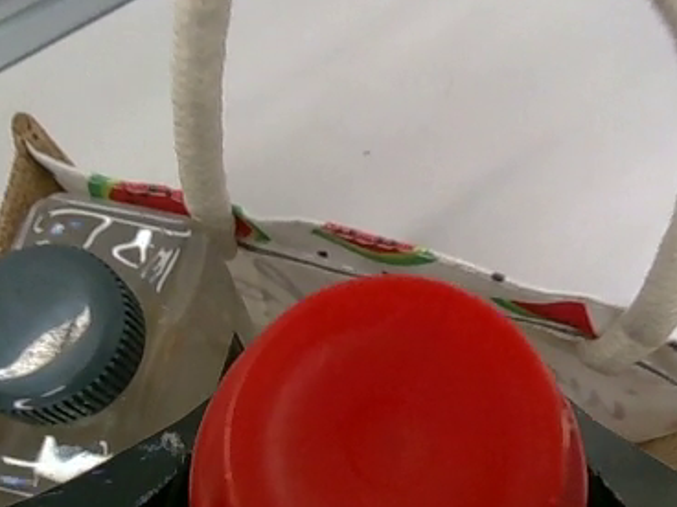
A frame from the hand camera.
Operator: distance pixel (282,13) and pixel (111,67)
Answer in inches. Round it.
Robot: Around 4 inches
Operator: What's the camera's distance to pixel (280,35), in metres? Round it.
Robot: Around 0.40 metres
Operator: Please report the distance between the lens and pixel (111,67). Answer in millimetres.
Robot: Around 394 millimetres
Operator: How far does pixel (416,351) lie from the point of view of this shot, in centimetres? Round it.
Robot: Around 8 centimetres
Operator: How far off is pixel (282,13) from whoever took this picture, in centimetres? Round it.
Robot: Around 40 centimetres
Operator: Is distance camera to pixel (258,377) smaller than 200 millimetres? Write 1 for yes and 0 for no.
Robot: 1
